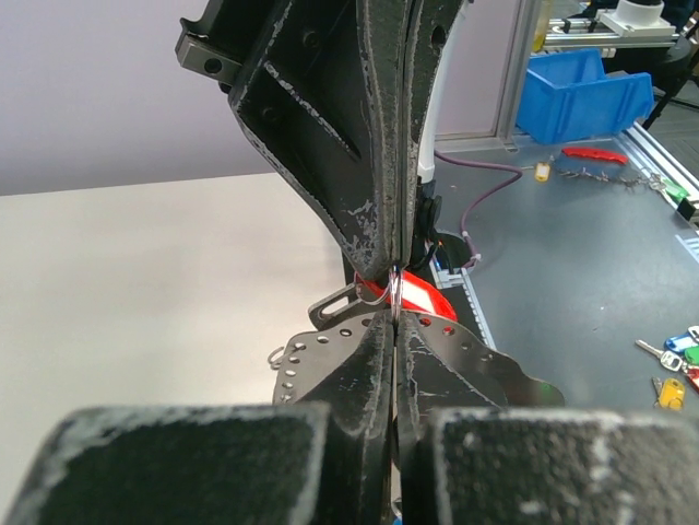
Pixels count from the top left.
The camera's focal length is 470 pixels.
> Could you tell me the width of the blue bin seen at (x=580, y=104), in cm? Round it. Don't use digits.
Twenty-four centimetres.
